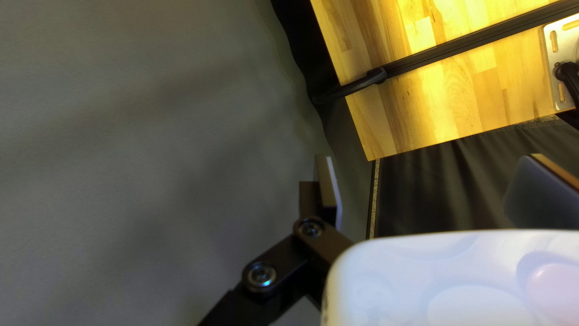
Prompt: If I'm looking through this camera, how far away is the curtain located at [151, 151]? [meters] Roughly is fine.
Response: approximately 0.31 m

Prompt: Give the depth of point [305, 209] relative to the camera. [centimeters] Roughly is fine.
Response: approximately 12 cm

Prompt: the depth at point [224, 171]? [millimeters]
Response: approximately 388 mm

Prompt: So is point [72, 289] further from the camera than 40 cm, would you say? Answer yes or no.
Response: no

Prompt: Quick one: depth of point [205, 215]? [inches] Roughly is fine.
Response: approximately 13 in

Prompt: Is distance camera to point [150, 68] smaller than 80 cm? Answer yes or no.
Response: yes

